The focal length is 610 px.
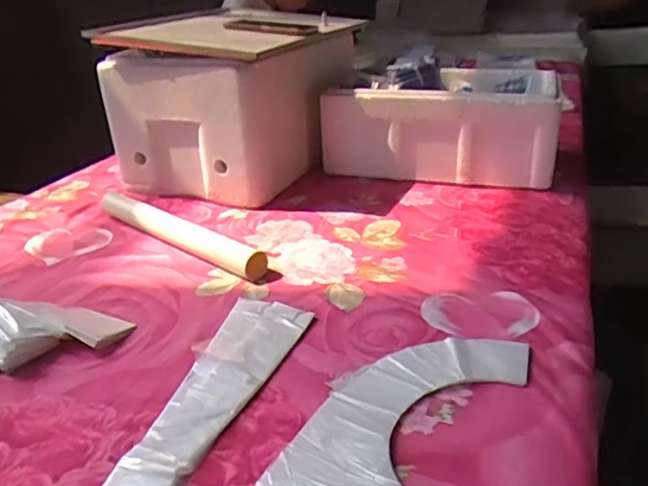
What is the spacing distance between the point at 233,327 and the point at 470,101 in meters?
0.538

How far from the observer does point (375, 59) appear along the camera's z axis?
2.162m

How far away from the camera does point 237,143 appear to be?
0.912 meters

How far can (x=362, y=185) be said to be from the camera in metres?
1.016

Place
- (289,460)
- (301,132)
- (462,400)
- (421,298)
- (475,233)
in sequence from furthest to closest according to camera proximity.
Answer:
(301,132)
(475,233)
(421,298)
(462,400)
(289,460)

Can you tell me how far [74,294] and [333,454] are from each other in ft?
1.346

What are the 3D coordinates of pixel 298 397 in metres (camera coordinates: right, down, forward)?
(-0.023, 0.144, 0.568)

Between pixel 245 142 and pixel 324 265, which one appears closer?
pixel 324 265

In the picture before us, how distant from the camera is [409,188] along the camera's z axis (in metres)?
1.004

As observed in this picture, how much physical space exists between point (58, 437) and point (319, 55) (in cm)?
70.8

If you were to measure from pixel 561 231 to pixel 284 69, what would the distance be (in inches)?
18.52

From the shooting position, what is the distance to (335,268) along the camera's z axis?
780mm

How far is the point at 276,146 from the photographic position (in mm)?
958

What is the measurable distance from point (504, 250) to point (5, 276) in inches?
25.83

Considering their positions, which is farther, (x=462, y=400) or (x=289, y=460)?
(x=462, y=400)

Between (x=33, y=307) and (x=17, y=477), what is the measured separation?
21.1 cm

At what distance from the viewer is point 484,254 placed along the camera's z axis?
0.800 metres

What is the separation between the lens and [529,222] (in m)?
0.876

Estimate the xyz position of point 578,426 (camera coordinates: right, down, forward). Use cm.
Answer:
(21.9, 15.8, 52.5)

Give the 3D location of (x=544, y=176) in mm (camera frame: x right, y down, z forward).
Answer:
(346, -104, 956)

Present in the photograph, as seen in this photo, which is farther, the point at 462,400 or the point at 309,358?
the point at 309,358

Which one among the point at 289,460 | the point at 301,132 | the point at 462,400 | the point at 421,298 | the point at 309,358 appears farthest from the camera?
the point at 301,132

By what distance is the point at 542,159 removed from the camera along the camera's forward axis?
931 millimetres
